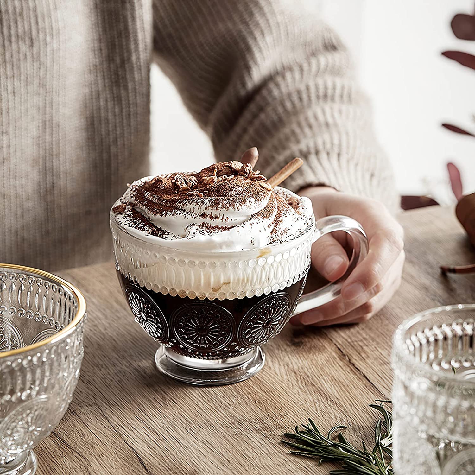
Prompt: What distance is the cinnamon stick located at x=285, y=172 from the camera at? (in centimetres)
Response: 56.9

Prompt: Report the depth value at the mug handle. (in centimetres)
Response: 59.4

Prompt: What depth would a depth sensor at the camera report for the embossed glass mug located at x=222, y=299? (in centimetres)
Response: 50.9

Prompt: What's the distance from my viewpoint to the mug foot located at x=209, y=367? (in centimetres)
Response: 54.8

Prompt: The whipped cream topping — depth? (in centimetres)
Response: 50.7

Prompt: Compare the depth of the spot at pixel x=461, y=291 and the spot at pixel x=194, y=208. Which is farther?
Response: spot at pixel x=461, y=291

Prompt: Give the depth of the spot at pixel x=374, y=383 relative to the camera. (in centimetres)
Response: 54.3

